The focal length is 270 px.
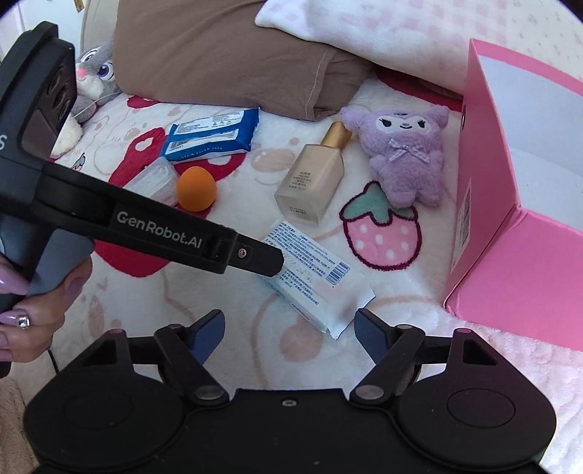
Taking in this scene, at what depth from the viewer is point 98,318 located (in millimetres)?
208

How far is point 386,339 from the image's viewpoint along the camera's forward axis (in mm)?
98

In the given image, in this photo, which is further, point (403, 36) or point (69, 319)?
point (69, 319)

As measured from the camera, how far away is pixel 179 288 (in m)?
0.21

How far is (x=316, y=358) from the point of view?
0.522 ft

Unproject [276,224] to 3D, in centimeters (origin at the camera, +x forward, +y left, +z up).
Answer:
(20.2, 1.0, 2.1)

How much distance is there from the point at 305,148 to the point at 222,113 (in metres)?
0.18

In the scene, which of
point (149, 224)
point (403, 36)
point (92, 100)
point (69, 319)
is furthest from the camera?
point (92, 100)

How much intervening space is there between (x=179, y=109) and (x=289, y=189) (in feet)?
1.04

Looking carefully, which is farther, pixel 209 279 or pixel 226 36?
pixel 226 36

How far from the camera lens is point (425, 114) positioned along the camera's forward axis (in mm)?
201

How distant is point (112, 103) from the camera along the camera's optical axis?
53.3 centimetres

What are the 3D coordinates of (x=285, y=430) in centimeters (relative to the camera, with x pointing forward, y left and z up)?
(4.6, 0.1, -3.6)

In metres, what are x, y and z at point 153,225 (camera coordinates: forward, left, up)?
(0.084, 0.047, 0.009)

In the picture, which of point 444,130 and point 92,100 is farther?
point 92,100

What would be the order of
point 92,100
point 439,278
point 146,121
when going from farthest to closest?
point 92,100 > point 146,121 > point 439,278

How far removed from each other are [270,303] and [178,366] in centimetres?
12.4

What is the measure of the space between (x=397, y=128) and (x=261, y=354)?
201 millimetres

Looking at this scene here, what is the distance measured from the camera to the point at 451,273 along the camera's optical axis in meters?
0.14

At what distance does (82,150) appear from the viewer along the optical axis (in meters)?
0.44

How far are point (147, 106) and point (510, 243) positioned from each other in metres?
0.60

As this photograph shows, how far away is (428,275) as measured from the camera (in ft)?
0.55

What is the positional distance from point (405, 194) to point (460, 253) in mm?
70
